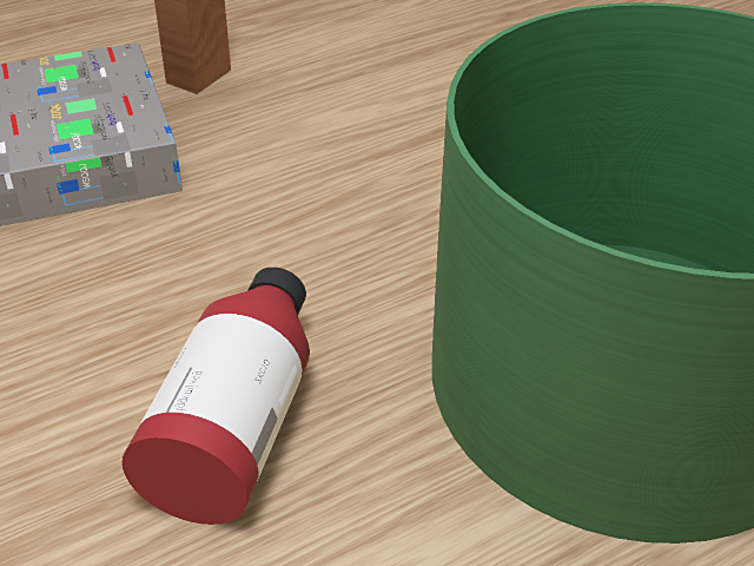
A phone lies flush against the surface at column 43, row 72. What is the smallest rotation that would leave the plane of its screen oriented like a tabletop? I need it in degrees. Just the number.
0
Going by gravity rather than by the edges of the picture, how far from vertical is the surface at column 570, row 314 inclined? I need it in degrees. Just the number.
0
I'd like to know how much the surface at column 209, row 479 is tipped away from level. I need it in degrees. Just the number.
90
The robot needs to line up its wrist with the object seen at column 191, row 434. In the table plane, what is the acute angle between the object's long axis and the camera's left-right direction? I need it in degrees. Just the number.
76
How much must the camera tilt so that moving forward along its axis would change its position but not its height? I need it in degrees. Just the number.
42
